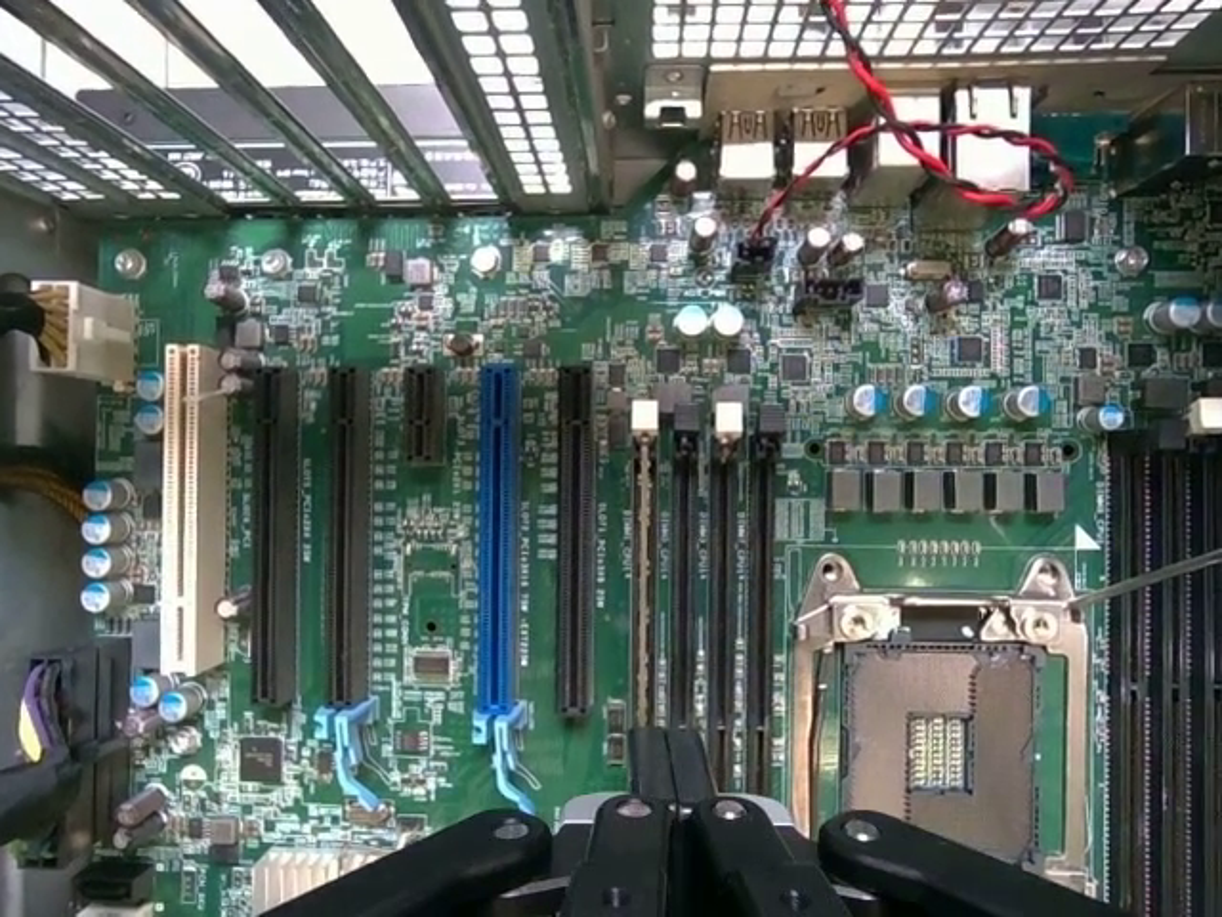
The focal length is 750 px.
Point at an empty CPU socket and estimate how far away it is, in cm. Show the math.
Position in the image: (942, 717)
Opposite edges: (849, 749), (1032, 753)
Size in the image = sqrt((1032 - 849)**2 + (753 - 749)**2) = 183 px
Physical size ~ 4.8 cm
Distance = focal length * physical size / size in the image = 750 * 4.8 / 183 = 19.7 cm
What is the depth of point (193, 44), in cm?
12.5
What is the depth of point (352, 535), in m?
0.203
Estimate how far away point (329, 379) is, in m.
0.199
